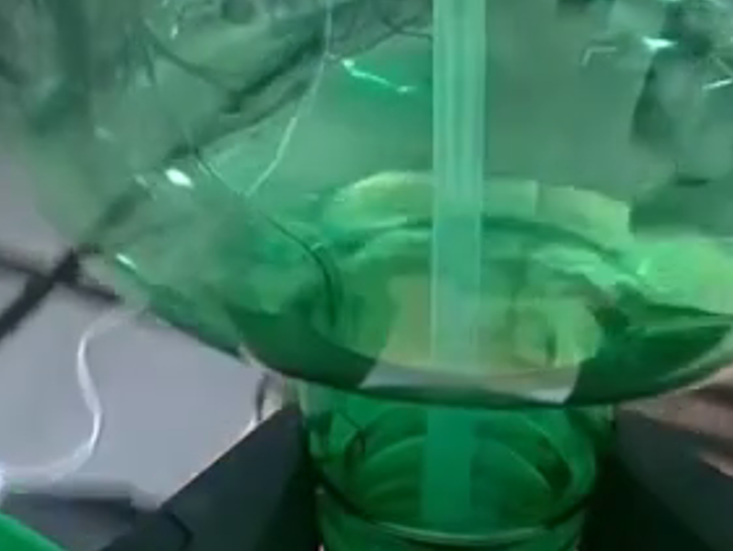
Query: Give me the range from the camera to the surface at column 337, row 108.
Result: Around 67 mm.
Query: which is deeper the surface at column 223, row 471 or the surface at column 79, row 296
Result: The surface at column 79, row 296.
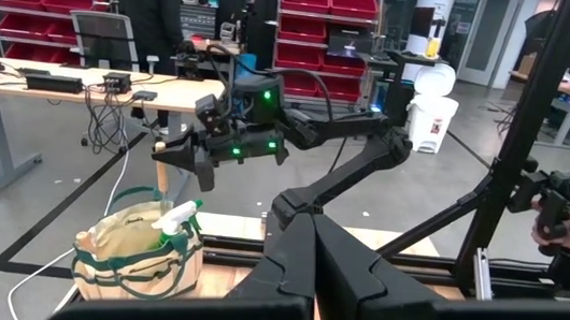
Query: Give me the range from the camera to the surface at column 482, row 77.
Result: Around 5840 mm.
Query: which is deeper the surface at column 66, row 106 or the surface at column 42, row 204
Result: The surface at column 66, row 106.
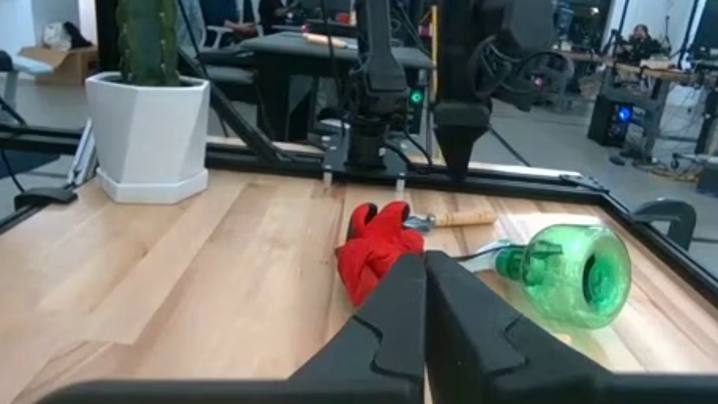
Query: Give me the range from the camera to the surface at column 347, row 272.
Result: Around 411 mm.
Query: which is deeper the surface at column 117, row 308 or the surface at column 575, row 136
Result: The surface at column 575, row 136.
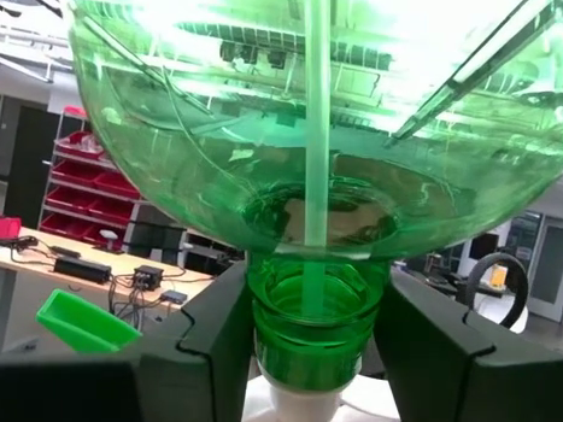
Query: Give me the range from the camera to the surface at column 103, row 253.
Result: Around 2365 mm.
Query: which is deeper the surface at column 463, row 341 or the surface at column 267, row 321
Result: The surface at column 267, row 321.
